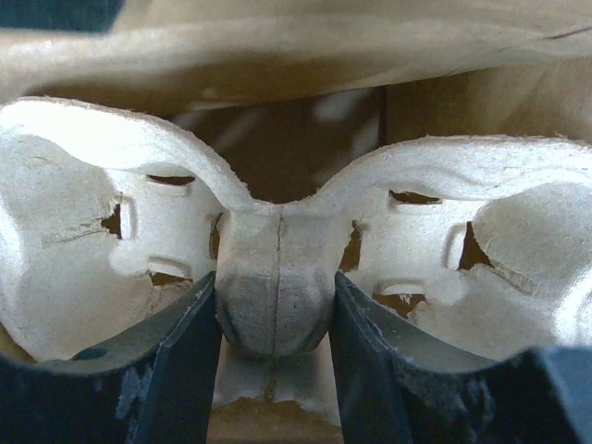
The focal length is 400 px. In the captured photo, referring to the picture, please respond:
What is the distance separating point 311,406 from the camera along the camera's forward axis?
132mm

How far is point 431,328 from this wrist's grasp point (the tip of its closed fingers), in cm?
6.6

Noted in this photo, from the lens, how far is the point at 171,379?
0.242ft

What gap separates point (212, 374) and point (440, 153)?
0.089 m

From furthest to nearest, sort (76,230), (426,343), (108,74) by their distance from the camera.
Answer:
(76,230) → (108,74) → (426,343)

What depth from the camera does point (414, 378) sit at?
53mm

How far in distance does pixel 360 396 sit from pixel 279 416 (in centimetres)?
6.0

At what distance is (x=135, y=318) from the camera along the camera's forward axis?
0.157 m

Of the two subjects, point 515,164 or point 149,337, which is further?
point 515,164

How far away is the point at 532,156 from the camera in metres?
0.108

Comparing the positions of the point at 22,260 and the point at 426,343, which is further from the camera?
the point at 22,260

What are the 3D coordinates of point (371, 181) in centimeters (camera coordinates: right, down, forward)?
(2.1, -1.1, 11.2)

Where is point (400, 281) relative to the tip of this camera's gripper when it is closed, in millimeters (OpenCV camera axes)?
(49, 4, 13)

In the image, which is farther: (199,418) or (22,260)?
(22,260)

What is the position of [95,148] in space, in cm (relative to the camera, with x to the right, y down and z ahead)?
(-5.7, -2.1, 11.0)

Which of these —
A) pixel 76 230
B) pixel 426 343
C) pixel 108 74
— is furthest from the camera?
pixel 76 230

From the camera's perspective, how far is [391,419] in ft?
0.202

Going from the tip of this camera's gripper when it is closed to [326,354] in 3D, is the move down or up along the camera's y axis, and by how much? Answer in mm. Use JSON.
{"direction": "down", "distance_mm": 24}

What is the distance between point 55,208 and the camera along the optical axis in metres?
0.140

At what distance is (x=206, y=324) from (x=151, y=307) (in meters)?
0.065

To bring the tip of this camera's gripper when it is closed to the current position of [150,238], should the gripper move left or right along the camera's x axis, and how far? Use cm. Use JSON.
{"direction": "left", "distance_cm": 5.3}

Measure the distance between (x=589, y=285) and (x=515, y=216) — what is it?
0.096 feet

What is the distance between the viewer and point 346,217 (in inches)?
5.06

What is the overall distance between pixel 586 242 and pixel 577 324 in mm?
27

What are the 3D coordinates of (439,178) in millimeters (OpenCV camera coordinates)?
(40, -12, 115)

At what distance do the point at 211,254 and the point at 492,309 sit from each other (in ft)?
0.362

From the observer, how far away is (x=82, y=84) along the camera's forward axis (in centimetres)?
10.9
